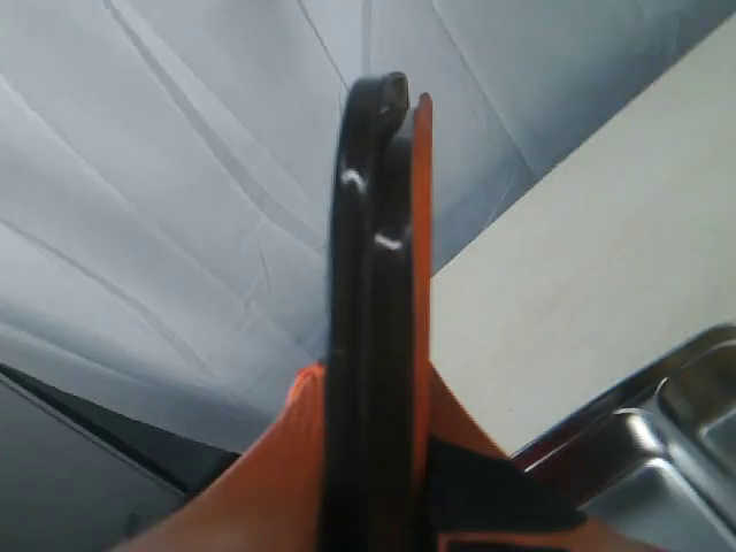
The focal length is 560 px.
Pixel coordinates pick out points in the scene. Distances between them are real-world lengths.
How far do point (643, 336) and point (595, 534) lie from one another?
45.1cm

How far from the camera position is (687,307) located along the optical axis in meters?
0.46

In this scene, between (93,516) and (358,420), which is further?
(93,516)

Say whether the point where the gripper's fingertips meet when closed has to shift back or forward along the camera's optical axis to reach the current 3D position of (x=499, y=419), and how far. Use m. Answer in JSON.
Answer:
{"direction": "forward", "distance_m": 0.364}

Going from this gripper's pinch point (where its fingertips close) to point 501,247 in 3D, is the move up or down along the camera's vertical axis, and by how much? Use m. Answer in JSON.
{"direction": "up", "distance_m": 0.035}

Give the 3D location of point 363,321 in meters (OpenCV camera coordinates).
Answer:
(0.000, 0.009, 0.075)

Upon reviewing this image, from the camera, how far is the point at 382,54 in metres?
0.68

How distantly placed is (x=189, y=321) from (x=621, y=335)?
485 mm

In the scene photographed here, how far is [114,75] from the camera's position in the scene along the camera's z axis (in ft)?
1.95

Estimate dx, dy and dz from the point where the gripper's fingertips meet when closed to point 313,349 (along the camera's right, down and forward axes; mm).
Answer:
(-72, 101, 641)

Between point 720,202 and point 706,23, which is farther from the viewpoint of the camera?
point 706,23

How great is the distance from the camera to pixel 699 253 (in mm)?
491

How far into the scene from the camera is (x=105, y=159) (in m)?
0.61

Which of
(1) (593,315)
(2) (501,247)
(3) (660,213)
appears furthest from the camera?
(2) (501,247)

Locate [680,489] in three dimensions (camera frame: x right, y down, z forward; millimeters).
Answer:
(200, 152, 363)

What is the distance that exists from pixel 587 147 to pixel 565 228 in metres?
0.15

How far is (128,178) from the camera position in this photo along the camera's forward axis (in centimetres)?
62.8

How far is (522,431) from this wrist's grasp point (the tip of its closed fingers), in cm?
38.2

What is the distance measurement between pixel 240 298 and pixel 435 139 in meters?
0.32

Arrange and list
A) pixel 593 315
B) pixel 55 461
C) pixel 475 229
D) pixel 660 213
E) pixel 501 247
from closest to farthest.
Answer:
pixel 593 315 < pixel 660 213 < pixel 501 247 < pixel 475 229 < pixel 55 461

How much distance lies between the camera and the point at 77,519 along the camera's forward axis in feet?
3.30

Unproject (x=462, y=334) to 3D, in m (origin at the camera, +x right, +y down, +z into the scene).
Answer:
(0.101, 0.087, 0.587)

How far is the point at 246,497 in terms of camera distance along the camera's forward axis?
0.07 meters

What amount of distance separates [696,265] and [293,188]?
1.419 ft

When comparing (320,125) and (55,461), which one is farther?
(55,461)

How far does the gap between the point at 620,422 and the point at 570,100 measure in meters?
0.53

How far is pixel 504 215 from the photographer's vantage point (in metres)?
0.70
